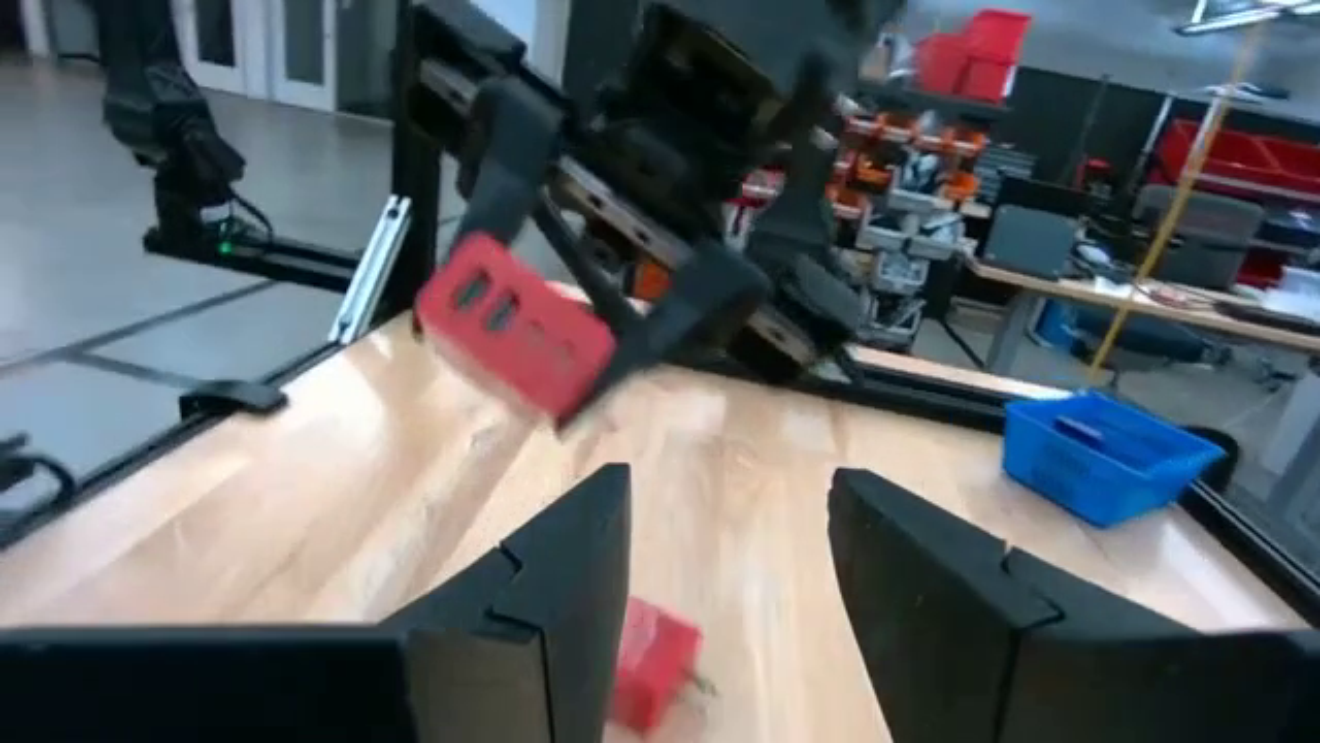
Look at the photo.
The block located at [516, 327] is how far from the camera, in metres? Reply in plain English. The block located at [516, 327] sits 0.168 metres from the camera.
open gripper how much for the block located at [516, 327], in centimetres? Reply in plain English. The physical width of the block located at [516, 327] comes out to 3.0 centimetres.
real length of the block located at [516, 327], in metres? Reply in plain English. The true length of the block located at [516, 327], not its pixel size, is 0.048 metres.
